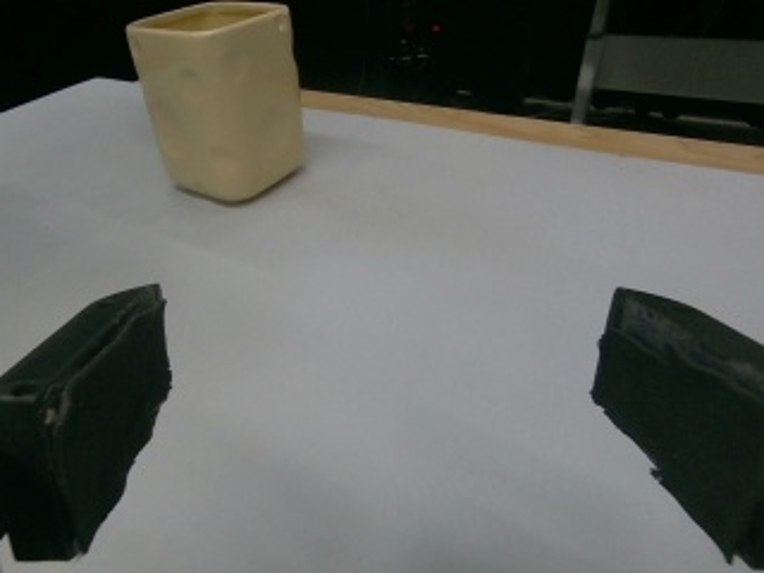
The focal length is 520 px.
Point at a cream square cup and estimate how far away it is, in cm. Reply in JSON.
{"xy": [211, 48], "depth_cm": 29.0}
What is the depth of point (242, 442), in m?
0.204
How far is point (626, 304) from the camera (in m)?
0.082
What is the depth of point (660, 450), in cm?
7.7
